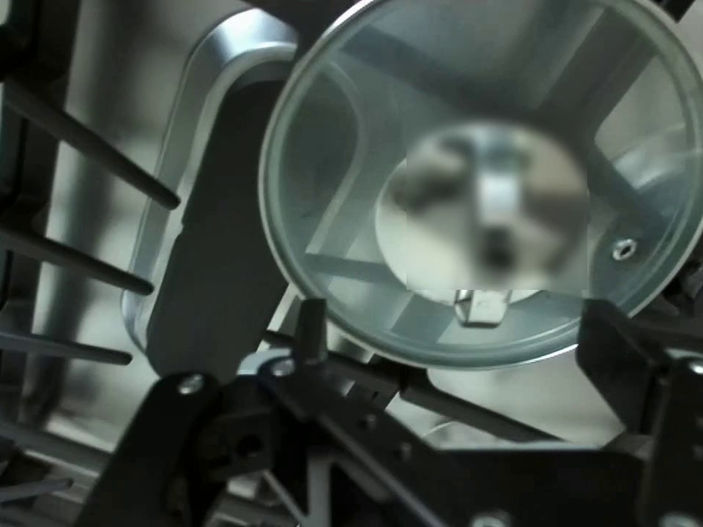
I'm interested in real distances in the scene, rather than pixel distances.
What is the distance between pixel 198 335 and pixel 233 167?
0.119 meters

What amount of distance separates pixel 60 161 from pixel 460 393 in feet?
0.914

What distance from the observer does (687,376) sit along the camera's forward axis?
0.114 meters

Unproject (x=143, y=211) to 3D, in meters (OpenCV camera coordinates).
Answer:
(-0.128, -0.032, 0.329)

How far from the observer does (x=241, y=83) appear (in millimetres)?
254

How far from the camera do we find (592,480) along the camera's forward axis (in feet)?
0.288

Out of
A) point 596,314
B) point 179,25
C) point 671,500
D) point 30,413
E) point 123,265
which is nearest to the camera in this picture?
point 671,500

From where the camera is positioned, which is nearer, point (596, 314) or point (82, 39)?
point (596, 314)

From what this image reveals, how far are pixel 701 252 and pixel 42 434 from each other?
395mm

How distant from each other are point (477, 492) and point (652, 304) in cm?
26.2

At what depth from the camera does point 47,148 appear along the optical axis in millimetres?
255

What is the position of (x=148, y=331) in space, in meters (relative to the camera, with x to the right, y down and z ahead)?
(-0.128, 0.043, 0.339)

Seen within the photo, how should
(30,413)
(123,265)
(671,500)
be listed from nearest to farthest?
(671,500), (123,265), (30,413)

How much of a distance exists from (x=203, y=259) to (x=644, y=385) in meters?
0.235

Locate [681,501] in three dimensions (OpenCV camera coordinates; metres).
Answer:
(0.045, 0.032, 0.073)

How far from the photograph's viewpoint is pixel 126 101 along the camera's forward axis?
0.286 metres

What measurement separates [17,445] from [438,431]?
30.9 centimetres

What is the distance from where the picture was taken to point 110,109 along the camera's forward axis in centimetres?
28.9

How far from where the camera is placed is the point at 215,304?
321 millimetres

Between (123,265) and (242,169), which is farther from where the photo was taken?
(123,265)

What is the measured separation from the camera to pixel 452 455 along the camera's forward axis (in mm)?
87

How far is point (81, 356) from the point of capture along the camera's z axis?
289 mm

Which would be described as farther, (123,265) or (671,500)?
(123,265)
